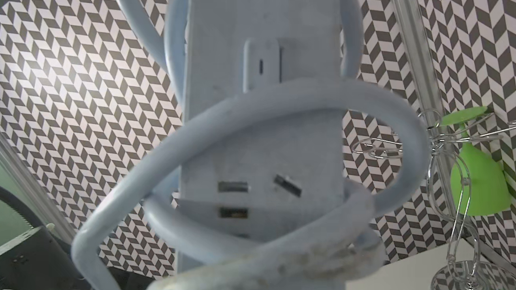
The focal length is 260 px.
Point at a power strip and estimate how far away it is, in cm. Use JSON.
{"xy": [261, 152], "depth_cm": 7.3}
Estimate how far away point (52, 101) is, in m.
0.666
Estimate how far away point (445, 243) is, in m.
0.673
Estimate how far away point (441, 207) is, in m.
0.646
